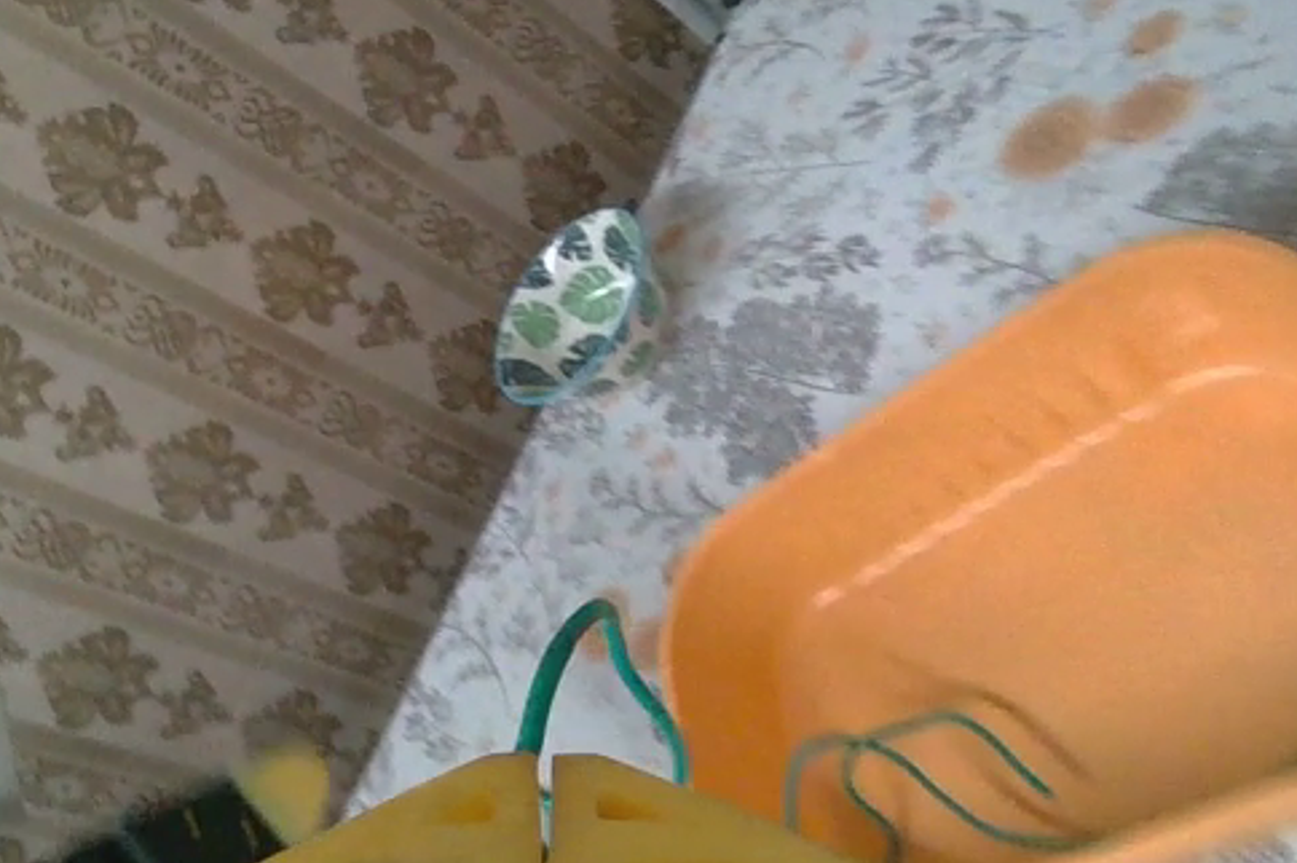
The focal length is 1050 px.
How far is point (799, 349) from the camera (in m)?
0.507
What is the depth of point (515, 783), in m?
0.084
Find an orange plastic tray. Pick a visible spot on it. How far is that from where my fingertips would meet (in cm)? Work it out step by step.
Where the fingertips would meet: pixel (543, 810), depth ≈ 9.3 cm
Orange plastic tray: pixel (1062, 545), depth ≈ 36.0 cm
Ahead = object depth − fingertip depth = 36.0 − 9.3 = 26.7 cm
Right of the fingertips ≈ 18.3 cm
Down from the fingertips ≈ 1.1 cm
Straight-line distance = √(ahead² + right² + down²) = √(26.7² + 18.3² + 1.1²) = 32.4 cm
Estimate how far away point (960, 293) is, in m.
0.445
